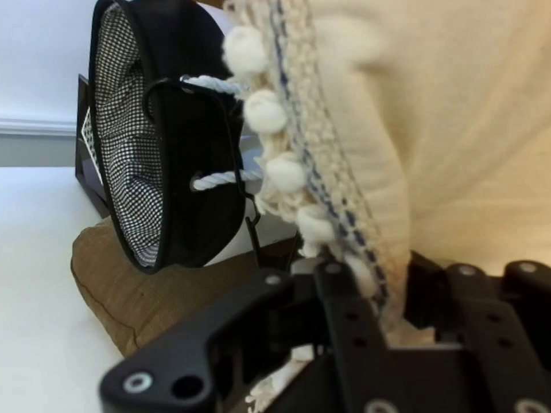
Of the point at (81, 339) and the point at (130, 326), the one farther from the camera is the point at (81, 339).
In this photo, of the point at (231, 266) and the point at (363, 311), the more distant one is the point at (231, 266).
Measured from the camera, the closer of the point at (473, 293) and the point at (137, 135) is the point at (473, 293).
